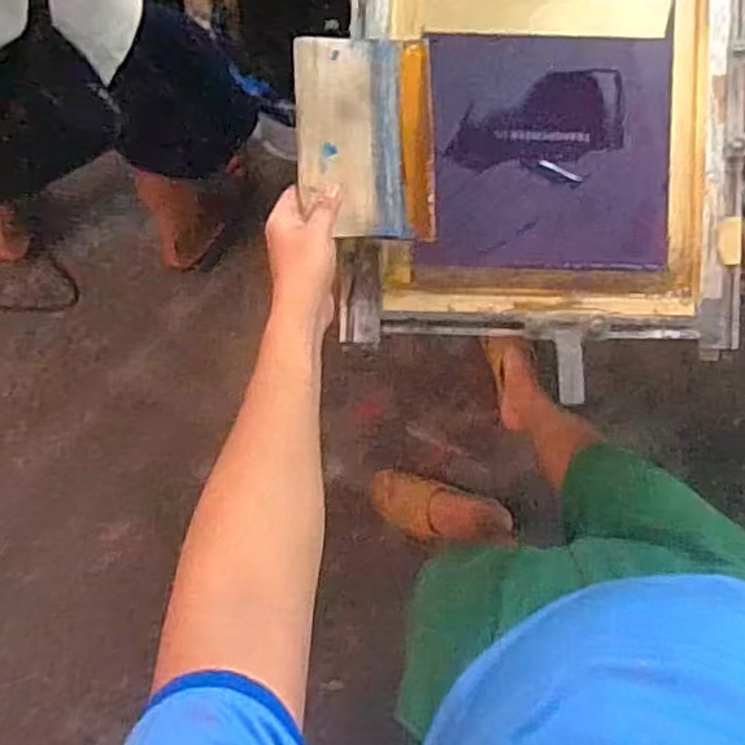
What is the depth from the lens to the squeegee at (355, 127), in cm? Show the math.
Edges: (362, 39), (368, 239)
True size across the view: about 18.2 cm
Size in pixels = sqrt((368 - 362)^2 + (239 - 39)^2) = 200 px
Focal length: about 730 px
Depth = focal length * true size / size in pixels = 730 * 18.2 / 200 = 66.4 cm
